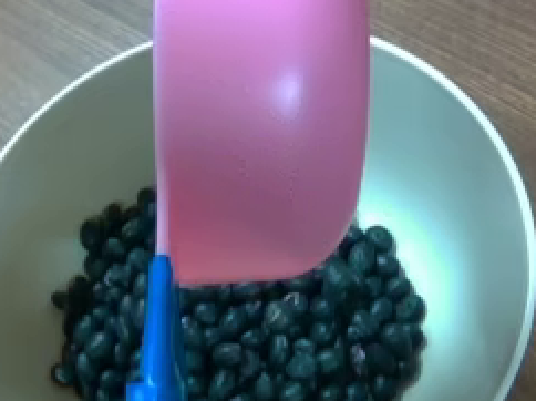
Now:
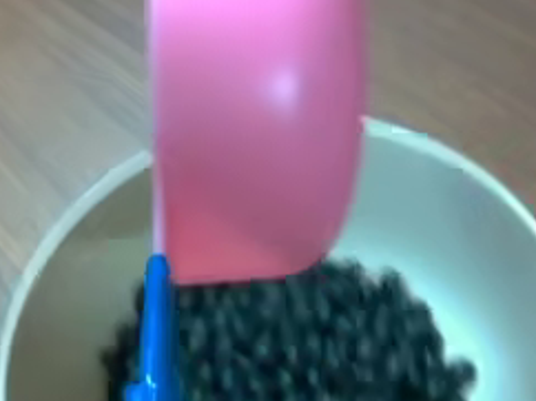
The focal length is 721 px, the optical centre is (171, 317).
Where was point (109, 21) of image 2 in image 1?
out of view
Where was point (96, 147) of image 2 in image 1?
[35, 95]
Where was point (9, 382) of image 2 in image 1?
out of view
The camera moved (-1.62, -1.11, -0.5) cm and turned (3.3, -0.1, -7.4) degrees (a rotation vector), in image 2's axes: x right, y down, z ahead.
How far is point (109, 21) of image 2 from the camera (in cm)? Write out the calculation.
Same point in image 1: out of view, so can't triangulate
Estimated depth ≈ 44.3 cm
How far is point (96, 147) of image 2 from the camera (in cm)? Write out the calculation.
Same point in image 1: (35, 95)
Lens distortion: small
With the camera's turn undone = (35, 95) rotated by (-3.3, 0.1, 7.4) degrees = (65, 124)
Disparity in x = 65 − 96 = -31 px
Pixels from centre = 65 − 171 = -106 px
Depth = (focal length × move right − pixels from centre × move ahead) ÷ disparity = (721 × (-1.62) − (-106) × (-0.5)) ÷ (-31) = (-1168.02 − 53) ÷ (-31) = -1221.02 ÷ (-31) = 39.4 cm
